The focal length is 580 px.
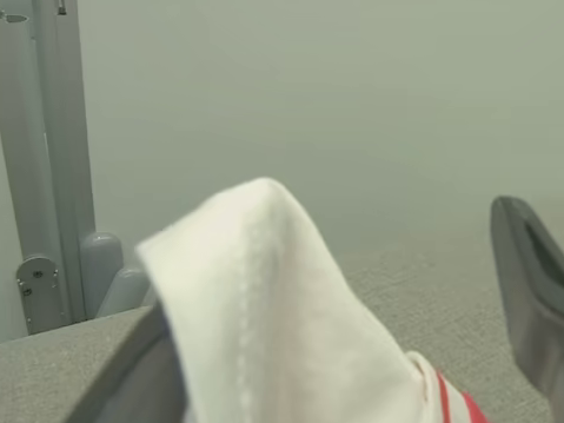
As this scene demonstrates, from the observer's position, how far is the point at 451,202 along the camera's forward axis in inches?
33.35

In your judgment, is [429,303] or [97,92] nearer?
[429,303]

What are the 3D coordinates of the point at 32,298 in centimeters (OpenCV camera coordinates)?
(-25.3, 8.9, 62.9)

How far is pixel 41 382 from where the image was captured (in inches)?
12.06

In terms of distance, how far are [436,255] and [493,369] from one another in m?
0.132

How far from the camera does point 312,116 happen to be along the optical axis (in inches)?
26.44

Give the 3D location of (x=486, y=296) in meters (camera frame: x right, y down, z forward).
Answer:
(0.141, 0.058, 0.383)

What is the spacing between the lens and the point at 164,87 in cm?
58.6

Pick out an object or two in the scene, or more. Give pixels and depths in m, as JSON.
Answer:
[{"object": "metal post", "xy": [20, 72], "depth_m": 0.520}]

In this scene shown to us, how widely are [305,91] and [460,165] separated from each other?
0.978 feet

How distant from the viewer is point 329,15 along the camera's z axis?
0.620 meters

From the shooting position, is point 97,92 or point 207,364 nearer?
point 207,364

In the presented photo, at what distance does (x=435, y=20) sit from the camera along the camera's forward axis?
0.680 meters

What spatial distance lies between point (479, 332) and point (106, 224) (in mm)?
427

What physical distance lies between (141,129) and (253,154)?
128 millimetres

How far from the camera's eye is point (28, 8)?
0.502 m

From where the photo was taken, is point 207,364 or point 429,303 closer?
point 207,364

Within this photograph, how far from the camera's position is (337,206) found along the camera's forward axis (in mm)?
757
